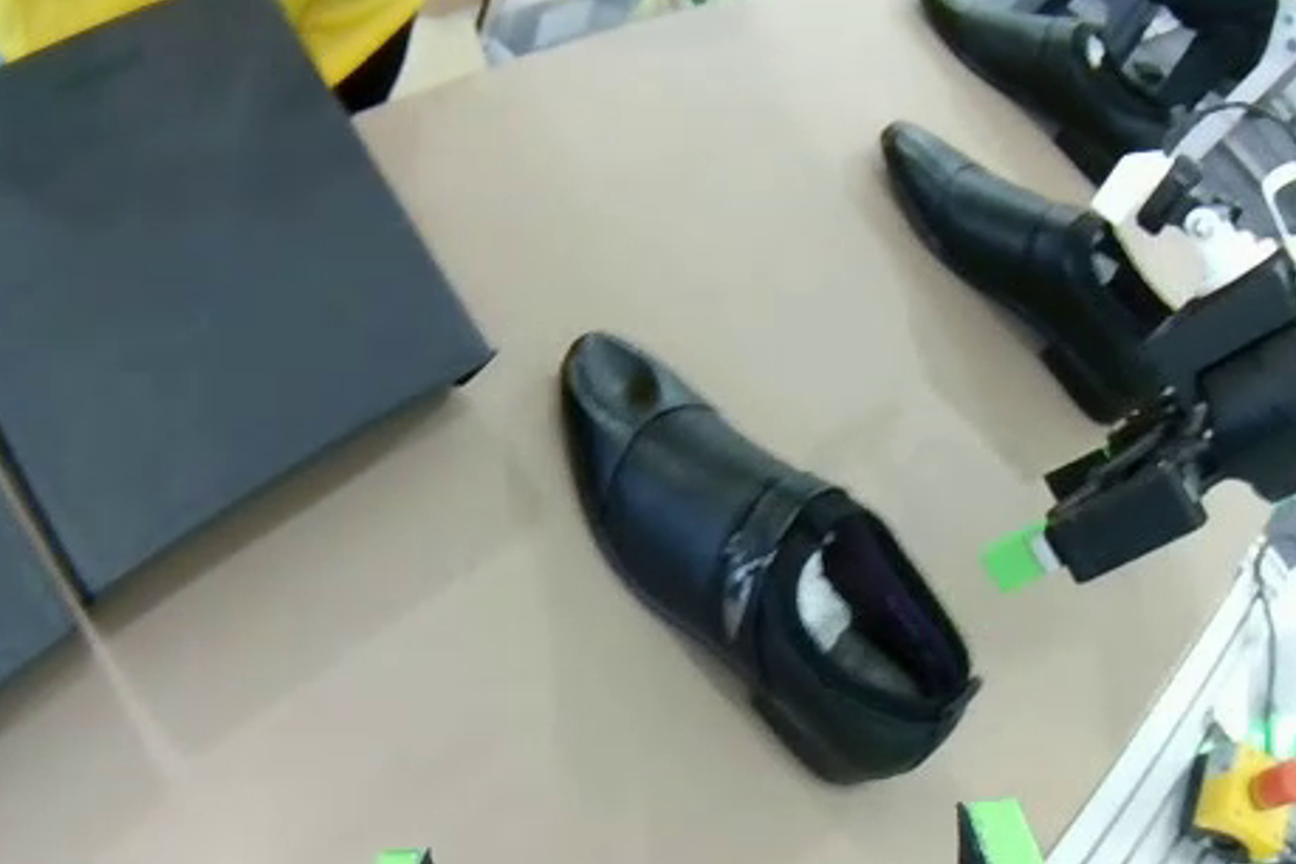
<question>Planning a pinch grasp: is the dress shoe at (749, 552) narrower than the 200 millimetres finger gap? Write 1 for yes and 0 for no.</question>
<answer>1</answer>
<question>please estimate depth for the dress shoe at (749, 552)
Answer in mm. Tell me briefly.</question>
<answer>Maybe 461 millimetres.</answer>
<question>How much does the dress shoe at (749, 552) measure along its longest side? Answer in mm. Tell me briefly.</question>
<answer>265 millimetres.</answer>
